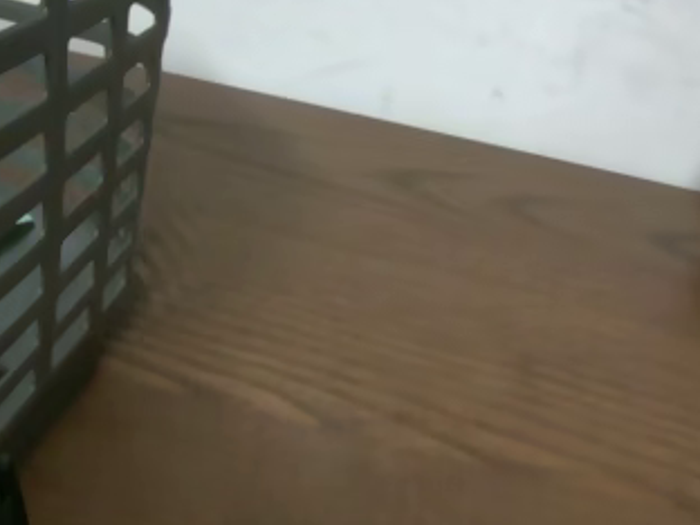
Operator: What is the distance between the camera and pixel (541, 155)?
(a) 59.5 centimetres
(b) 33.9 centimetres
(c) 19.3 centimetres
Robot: (a) 59.5 centimetres
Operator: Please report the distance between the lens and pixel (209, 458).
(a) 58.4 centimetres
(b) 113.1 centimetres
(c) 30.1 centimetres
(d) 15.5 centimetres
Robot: (c) 30.1 centimetres
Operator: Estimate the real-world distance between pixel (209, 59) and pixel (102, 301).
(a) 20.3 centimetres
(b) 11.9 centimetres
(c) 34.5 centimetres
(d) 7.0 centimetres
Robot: (c) 34.5 centimetres
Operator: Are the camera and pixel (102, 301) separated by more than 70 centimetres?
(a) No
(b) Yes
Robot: (a) No
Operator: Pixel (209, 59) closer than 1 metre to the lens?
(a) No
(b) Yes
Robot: (b) Yes
